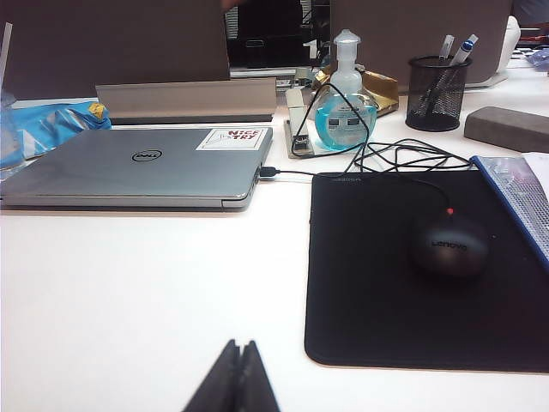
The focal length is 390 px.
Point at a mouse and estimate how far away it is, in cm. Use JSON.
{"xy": [449, 245], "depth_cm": 31.1}
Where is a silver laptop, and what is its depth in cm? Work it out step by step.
Location: (174, 167)
Endpoints: (26, 167), (259, 167)
Span in pixels = 259 - 26 = 233 px
True span ~ 31.7 cm
Depth = focal length * true span / span in pixels = 390 * 31.7 / 233 = 53.1 cm
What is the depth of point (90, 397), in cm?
24.9
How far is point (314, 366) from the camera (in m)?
0.26
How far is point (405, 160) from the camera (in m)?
0.52
